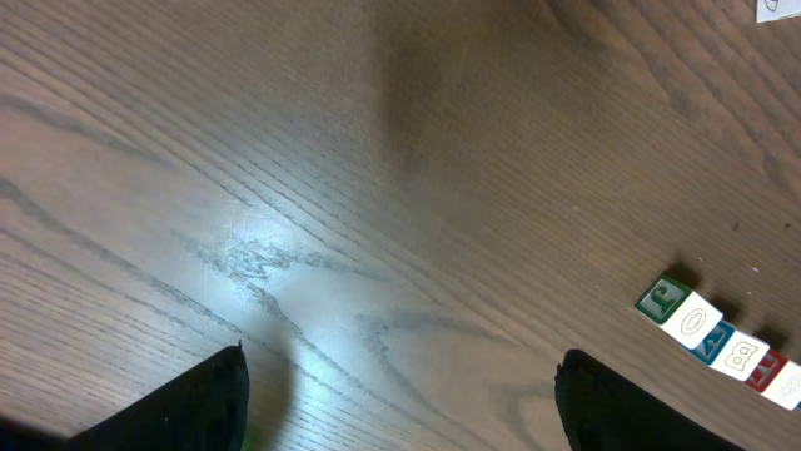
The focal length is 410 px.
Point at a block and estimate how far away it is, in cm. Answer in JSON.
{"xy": [744, 351], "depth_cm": 26.1}
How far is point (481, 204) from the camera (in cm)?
25.4
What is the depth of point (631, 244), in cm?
27.0
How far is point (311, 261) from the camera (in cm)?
25.3
